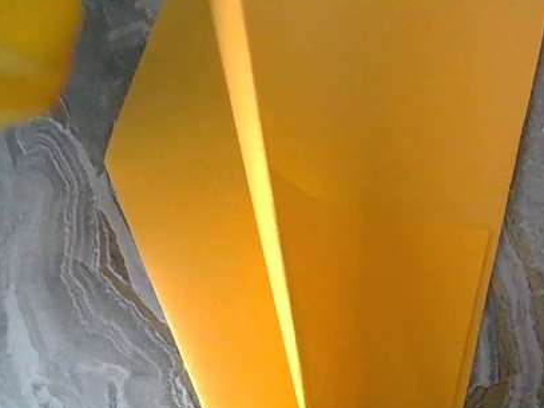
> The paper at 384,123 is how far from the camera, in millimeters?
105
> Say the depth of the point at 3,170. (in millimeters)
156
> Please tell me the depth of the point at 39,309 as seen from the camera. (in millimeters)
135
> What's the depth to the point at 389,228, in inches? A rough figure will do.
4
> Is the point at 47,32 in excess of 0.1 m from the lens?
No
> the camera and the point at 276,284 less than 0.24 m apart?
Yes
